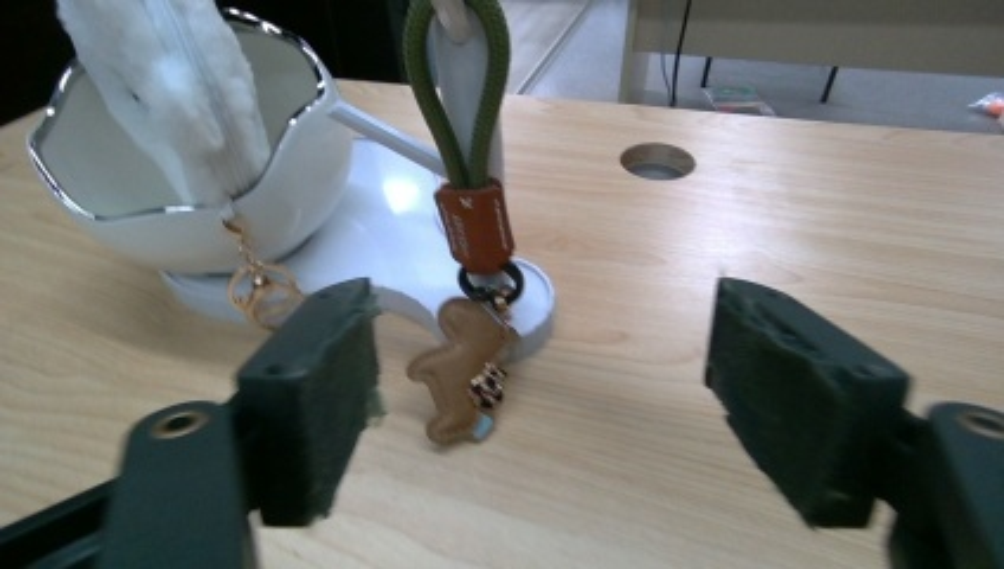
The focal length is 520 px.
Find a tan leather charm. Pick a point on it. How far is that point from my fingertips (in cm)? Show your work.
Where the fingertips would meet: pixel (541, 314), depth ≈ 11.2 cm
Tan leather charm: pixel (448, 368), depth ≈ 20.2 cm
Forward = object depth − fingertip depth = 20.2 − 11.2 = 9.0 cm
Right of the fingertips ≈ -2.9 cm
Down from the fingertips ≈ 2.7 cm
Distance = √(forward² + right² + down²) = √(9.0² + (-2.9)² + 2.7²) = 9.8 cm
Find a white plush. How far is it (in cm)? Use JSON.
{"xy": [157, 48], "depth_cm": 17.0}
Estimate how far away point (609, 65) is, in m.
2.174
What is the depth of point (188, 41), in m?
0.174
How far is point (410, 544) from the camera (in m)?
0.177
